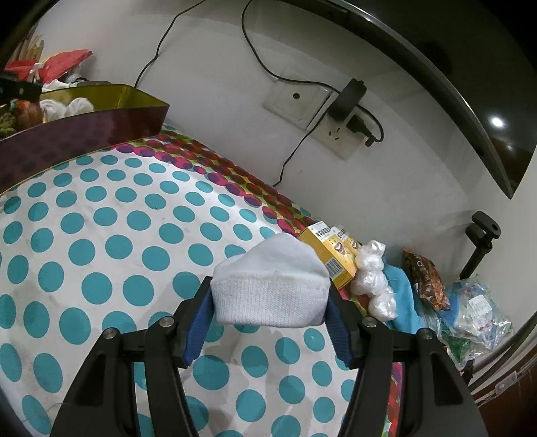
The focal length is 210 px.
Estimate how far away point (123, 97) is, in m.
0.271
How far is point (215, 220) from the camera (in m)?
0.221
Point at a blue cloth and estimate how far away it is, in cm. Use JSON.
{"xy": [407, 320], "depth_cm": 22.3}
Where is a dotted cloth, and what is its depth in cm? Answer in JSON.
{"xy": [110, 237], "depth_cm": 13.3}
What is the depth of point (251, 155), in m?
0.353
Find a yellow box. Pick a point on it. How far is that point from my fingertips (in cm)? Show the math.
Where the fingertips would meet: at (269, 285), depth ≈ 12.9 cm
Yellow box: at (338, 260), depth ≈ 23.9 cm
Ahead = object depth - fingertip depth = 23.9 - 12.9 = 11.0 cm
Right of the fingertips ≈ 8.5 cm
Down from the fingertips ≈ 0.2 cm
Distance = √(ahead² + right² + down²) = √(11.0² + 8.5² + 0.2²) = 13.9 cm
